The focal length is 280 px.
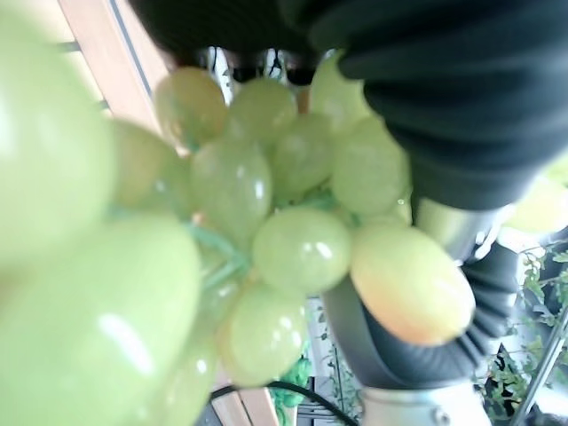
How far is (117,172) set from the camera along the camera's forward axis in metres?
0.067

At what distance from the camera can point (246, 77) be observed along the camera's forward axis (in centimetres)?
9.9

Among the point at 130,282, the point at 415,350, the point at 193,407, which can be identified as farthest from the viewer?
the point at 415,350

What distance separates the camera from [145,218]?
0.069 meters

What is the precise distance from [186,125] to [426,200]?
0.251 ft

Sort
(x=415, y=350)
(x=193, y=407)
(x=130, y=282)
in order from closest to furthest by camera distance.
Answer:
(x=130, y=282)
(x=193, y=407)
(x=415, y=350)

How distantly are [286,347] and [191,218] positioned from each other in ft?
0.164

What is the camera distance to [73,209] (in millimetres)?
56

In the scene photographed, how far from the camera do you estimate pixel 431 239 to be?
3.07 inches

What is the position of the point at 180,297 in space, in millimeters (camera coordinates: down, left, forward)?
(17, 27, 67)

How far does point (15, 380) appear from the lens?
4.7cm

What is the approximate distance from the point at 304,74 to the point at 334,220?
57 mm

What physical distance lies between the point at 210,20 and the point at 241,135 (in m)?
0.030

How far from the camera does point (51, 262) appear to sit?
5.4 centimetres

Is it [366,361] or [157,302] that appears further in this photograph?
[366,361]

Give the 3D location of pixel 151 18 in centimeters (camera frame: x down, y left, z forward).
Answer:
(-5.7, 3.7, 7.5)

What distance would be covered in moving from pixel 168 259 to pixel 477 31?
0.238ft

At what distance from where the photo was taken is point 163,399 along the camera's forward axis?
0.072 metres

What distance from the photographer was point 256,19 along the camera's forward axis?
0.072 meters

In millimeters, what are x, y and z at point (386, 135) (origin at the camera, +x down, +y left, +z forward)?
(-24, -25, 72)

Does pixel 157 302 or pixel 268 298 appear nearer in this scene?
pixel 157 302

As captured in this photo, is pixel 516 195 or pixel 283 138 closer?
pixel 516 195
